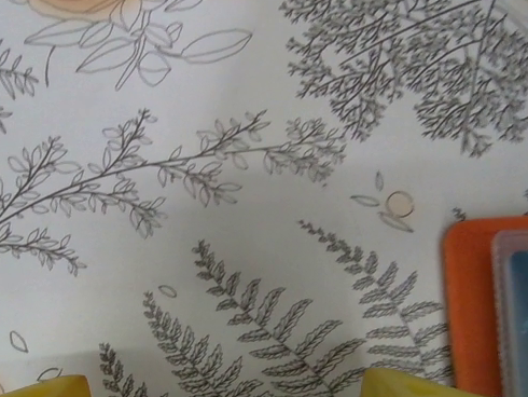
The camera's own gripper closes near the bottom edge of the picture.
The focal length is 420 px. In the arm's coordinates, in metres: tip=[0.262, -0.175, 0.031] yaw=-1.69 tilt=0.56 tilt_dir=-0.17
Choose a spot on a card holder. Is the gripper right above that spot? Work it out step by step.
Card holder: pixel (468, 303)
Spot straight below the gripper: (223, 374)
Gap right in the picture ≈ 0.066 m
Gap up in the picture ≈ 0.018 m
Picture right, in the arm's axes = (cos(yaw), sin(yaw)) = (cos(-1.69), sin(-1.69)) = (-0.119, -0.993)
Picture up, in the arm's axes = (-sin(yaw), cos(yaw)) = (0.993, -0.119)
Move = gap right * picture right + gap up * picture up = 0.066 * (-0.119, -0.993) + 0.018 * (0.993, -0.119) = (0.010, -0.068) m
Goal = tip + move = (0.262, -0.175) + (0.010, -0.068) = (0.272, -0.243) m
Distance to move = sqrt(0.010^2 + (-0.068)^2) = 0.069 m
Lined up (within 0.02 m)? 0.069 >= 0.02, so no
